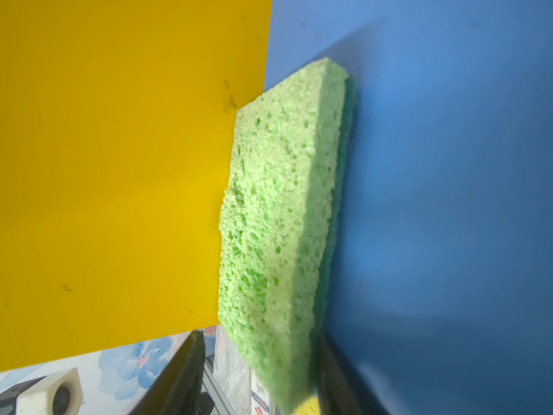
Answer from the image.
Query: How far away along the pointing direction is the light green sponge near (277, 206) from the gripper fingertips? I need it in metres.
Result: approx. 0.025 m
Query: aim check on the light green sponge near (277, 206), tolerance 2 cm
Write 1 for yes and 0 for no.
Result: 0
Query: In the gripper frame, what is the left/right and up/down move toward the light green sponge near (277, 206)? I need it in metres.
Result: right 0.009 m, then up 0.046 m
